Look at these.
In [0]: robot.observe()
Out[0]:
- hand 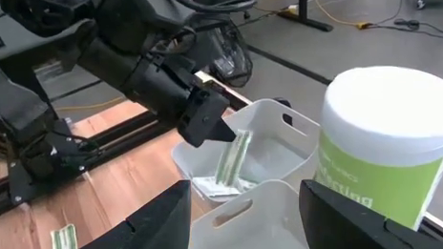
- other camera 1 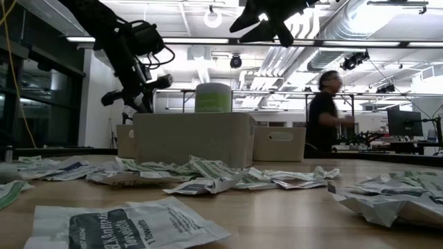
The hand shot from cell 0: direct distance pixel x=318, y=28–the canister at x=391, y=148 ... 3053 mm
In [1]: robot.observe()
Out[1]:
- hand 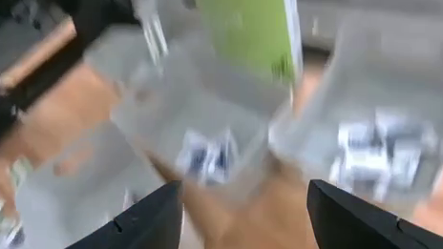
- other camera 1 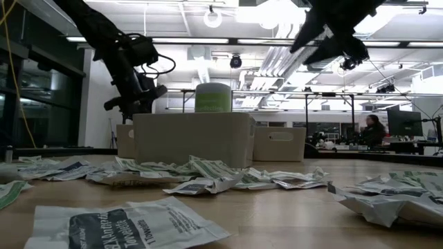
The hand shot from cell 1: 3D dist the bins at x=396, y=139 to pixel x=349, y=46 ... 119 mm
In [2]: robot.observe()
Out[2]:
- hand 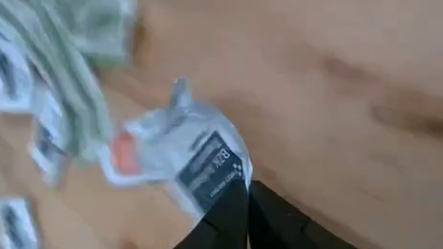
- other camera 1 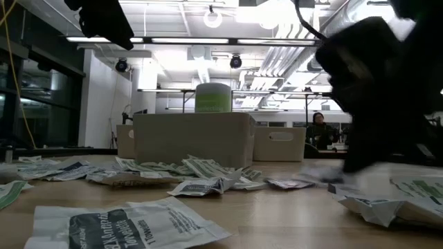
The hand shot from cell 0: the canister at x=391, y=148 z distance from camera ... 227 mm
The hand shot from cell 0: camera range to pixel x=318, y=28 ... 3018 mm
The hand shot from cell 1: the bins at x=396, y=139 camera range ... 319 mm
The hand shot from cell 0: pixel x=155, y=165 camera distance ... 547 mm
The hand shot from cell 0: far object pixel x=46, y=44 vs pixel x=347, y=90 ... pixel x=46, y=44
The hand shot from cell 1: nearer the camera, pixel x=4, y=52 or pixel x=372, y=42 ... pixel x=372, y=42
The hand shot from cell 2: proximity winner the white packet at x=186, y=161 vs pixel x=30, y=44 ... the white packet at x=186, y=161
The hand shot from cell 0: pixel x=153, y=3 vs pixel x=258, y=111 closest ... pixel x=153, y=3
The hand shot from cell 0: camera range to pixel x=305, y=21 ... 3148 mm
